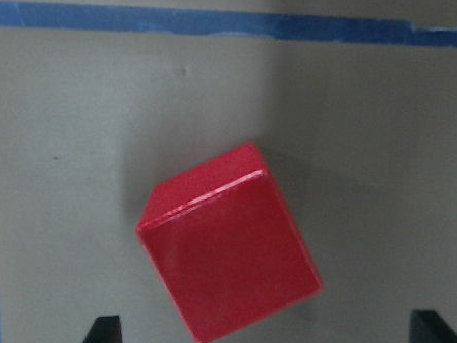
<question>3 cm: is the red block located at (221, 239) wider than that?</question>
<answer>Yes</answer>
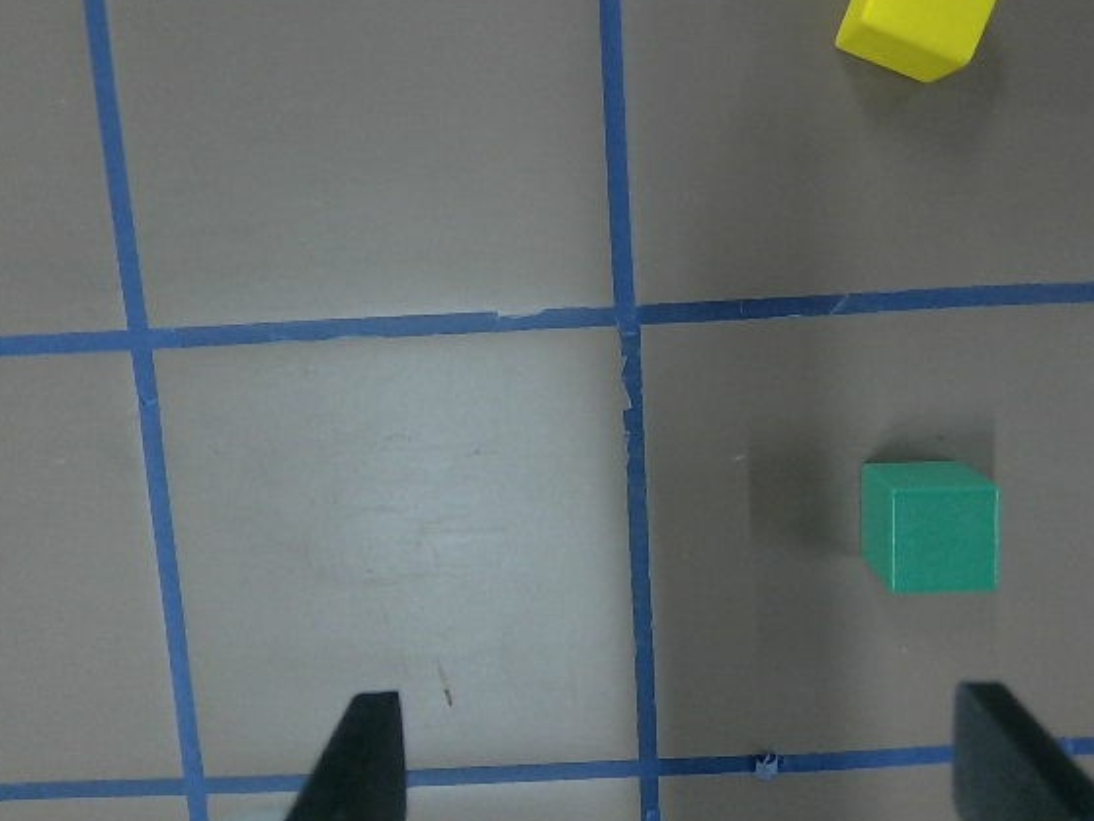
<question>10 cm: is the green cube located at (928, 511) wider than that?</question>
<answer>No</answer>
